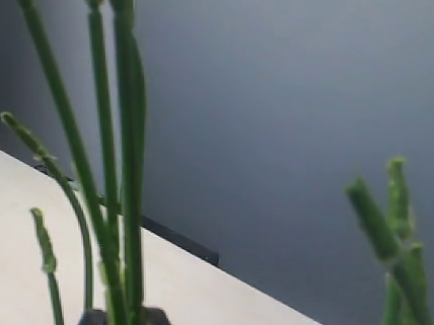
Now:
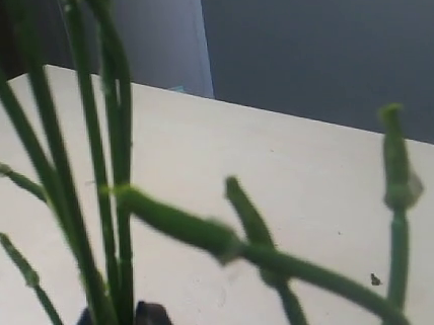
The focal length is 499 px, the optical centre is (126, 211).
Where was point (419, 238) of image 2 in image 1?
out of view
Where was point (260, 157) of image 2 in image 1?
out of view
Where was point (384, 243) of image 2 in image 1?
out of view
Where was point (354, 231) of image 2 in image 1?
out of view
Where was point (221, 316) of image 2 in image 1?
out of view
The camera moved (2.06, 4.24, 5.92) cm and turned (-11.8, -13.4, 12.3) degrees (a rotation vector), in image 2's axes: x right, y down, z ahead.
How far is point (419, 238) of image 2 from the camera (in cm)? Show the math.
In image 1: out of view, so can't triangulate
Depth ≈ 27.6 cm
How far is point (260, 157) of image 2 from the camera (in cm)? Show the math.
In image 1: out of view, so can't triangulate
Depth ≈ 37.5 cm
